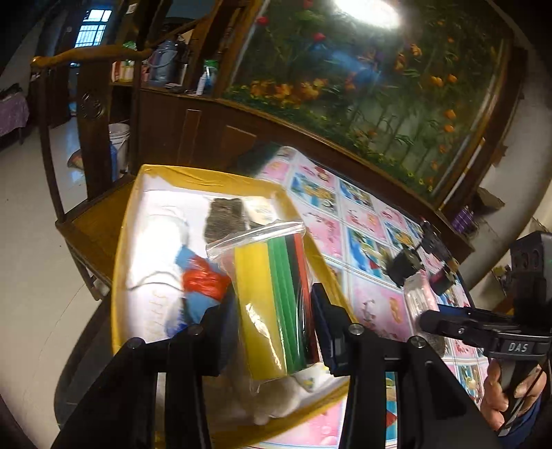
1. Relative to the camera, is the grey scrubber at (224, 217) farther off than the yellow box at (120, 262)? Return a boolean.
true
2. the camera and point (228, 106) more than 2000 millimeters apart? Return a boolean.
false
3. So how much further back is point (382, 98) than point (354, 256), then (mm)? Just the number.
678
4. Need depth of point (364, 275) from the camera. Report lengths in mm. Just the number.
358
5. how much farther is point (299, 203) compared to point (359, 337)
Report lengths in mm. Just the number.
378
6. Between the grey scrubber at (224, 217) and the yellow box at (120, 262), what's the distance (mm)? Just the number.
131
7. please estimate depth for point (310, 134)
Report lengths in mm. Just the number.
1241
